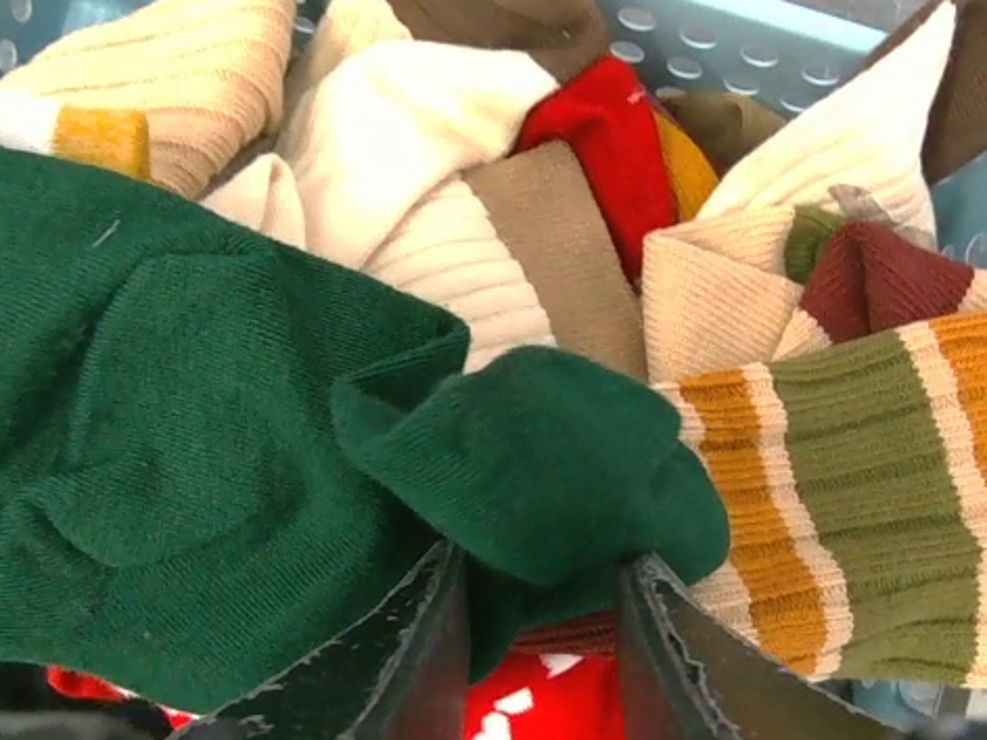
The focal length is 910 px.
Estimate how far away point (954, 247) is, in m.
0.248
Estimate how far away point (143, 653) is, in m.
0.144
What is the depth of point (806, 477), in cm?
17.8
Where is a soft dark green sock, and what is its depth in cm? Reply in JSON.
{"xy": [72, 494], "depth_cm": 14.1}
